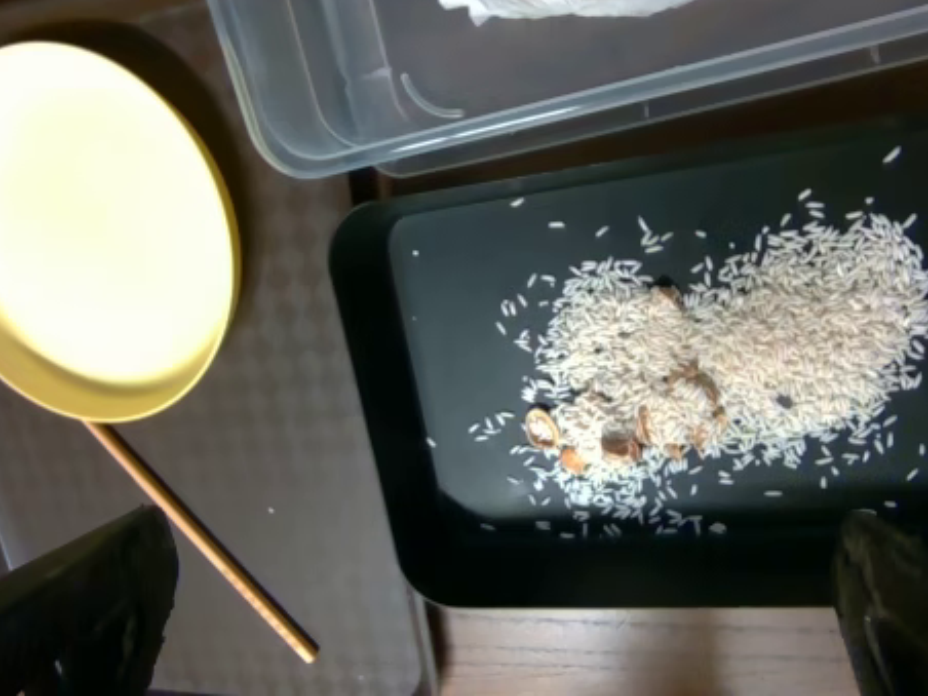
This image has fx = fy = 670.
left/right + up/down from the gripper axis to the chopstick @ (x=261, y=602)
[1] 5.3 inches to the left, then 9.1 inches down [2] 5.3 inches to the right, then 9.1 inches down [3] 5.3 inches to the left, then 9.1 inches up [4] 5.3 inches to the right, then 9.1 inches up
1

Please estimate how far the chopstick @ (x=261, y=602) lies ahead of the gripper tips along its pointing axis.
[1] 4.3 inches [2] 8.1 inches
2

